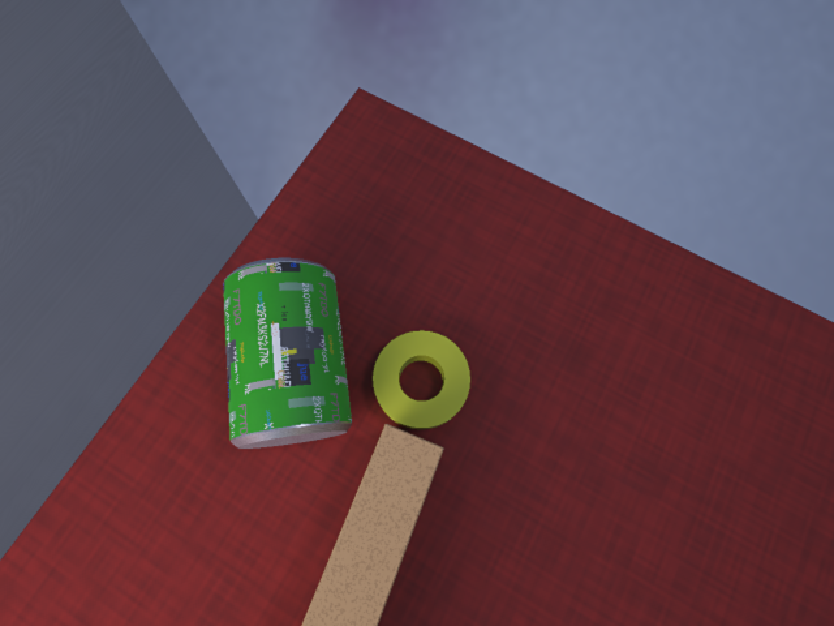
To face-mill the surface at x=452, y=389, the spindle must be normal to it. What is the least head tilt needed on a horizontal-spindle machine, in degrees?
90
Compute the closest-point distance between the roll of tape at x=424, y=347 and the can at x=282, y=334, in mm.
19
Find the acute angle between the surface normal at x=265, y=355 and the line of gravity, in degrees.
7
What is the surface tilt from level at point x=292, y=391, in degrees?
15
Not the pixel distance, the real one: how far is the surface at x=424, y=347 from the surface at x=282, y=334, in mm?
102
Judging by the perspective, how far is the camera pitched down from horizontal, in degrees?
73
